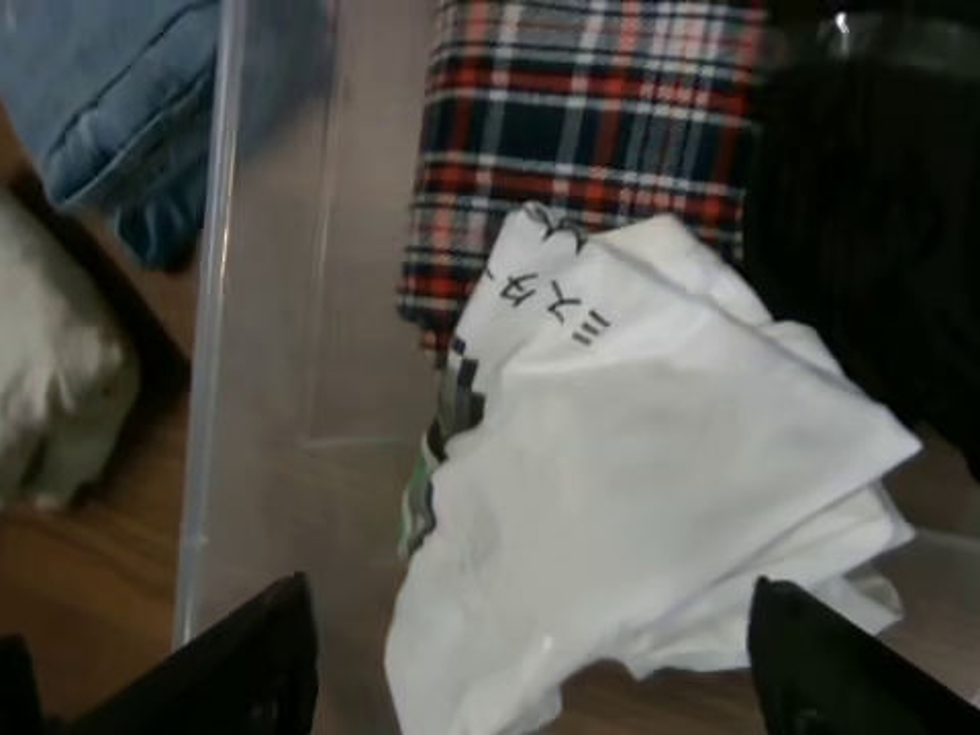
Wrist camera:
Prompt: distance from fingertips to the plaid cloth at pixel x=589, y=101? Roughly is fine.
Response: 7 inches.

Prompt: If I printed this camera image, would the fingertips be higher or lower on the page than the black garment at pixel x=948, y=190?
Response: Lower.

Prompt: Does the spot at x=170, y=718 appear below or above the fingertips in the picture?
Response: Below.

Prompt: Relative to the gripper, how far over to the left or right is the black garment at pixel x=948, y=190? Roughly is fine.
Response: 4 inches right.

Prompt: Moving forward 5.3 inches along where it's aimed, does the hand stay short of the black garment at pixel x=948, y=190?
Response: No.

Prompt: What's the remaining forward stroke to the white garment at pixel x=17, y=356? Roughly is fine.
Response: 9 inches.

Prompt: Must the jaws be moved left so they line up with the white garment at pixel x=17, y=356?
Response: Yes.

